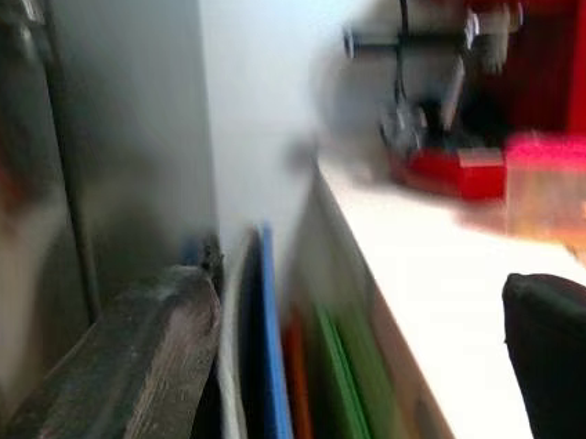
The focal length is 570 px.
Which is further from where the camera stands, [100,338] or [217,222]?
[217,222]

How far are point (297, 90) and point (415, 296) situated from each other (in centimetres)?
44.8

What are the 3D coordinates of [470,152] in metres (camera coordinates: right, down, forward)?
(0.171, -0.064, 0.539)

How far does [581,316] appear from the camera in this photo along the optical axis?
0.249 feet

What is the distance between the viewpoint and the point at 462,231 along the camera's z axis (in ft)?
1.482

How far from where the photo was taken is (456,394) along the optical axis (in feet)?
0.791

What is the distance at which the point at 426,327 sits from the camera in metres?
0.302

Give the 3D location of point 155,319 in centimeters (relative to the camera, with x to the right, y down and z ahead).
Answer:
(-1.8, 1.3, 7.5)

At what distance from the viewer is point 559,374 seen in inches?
3.13

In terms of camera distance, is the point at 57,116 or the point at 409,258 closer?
the point at 57,116

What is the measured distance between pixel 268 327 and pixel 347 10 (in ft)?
1.391

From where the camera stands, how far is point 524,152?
16.24 inches

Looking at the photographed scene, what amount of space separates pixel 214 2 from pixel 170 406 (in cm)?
68.1

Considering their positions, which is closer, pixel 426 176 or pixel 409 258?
pixel 409 258

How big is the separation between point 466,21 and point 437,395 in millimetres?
440

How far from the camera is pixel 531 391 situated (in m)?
0.090

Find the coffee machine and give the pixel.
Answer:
[556,29]

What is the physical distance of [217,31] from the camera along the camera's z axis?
2.281ft
